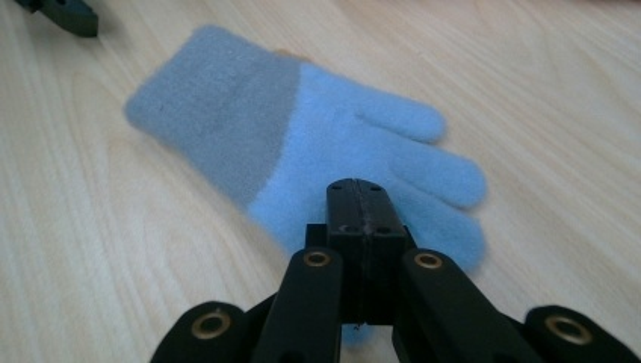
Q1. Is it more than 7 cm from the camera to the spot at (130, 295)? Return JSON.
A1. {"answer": true}

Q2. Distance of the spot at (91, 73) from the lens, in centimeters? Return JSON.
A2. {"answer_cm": 15}

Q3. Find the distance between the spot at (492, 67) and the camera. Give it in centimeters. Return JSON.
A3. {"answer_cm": 14}

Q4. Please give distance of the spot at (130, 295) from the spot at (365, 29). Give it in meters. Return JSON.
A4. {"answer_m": 0.15}

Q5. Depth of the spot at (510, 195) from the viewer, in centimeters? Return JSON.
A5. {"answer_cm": 12}

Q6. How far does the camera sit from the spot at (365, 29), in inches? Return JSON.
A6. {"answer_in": 6}

